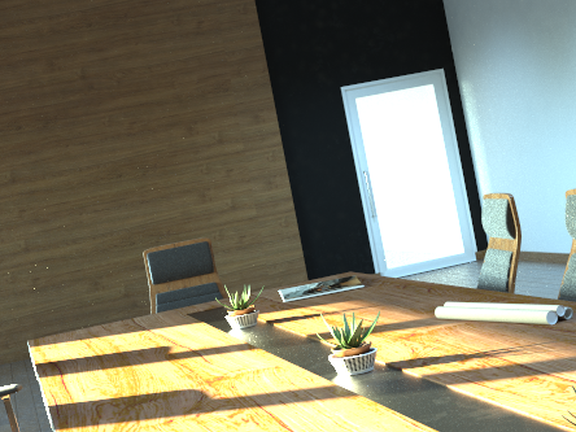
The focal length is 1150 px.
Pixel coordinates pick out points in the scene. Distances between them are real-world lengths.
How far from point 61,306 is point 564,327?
8.78 meters

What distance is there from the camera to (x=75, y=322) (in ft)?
38.5

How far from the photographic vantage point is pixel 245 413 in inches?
122

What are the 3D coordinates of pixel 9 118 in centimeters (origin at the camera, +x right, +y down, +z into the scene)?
(-284, -99, 1157)

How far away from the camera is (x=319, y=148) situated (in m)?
12.5

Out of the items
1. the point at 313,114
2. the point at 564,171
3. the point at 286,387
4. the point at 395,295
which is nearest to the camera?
the point at 286,387

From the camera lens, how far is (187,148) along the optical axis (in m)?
12.0

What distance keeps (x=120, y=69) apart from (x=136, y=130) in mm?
655

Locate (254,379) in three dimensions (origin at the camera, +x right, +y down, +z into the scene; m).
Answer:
(-0.10, 0.51, 3.58)

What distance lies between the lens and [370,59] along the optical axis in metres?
12.7

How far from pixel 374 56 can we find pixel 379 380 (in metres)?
9.71

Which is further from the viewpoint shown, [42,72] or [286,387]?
[42,72]

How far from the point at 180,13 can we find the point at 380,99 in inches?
94.2

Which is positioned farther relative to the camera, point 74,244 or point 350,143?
point 350,143

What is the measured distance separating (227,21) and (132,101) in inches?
52.4

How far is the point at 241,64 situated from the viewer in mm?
12189

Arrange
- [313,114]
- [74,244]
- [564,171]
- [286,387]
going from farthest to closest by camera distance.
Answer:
1. [313,114]
2. [74,244]
3. [564,171]
4. [286,387]

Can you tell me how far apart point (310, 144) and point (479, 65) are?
1954 mm

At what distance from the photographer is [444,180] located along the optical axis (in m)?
12.9

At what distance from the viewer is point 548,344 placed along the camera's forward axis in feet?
10.8

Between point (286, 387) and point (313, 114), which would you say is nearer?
point (286, 387)

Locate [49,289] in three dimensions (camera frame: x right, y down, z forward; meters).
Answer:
(-2.45, 0.76, 11.66)

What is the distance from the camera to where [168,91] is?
11989 millimetres
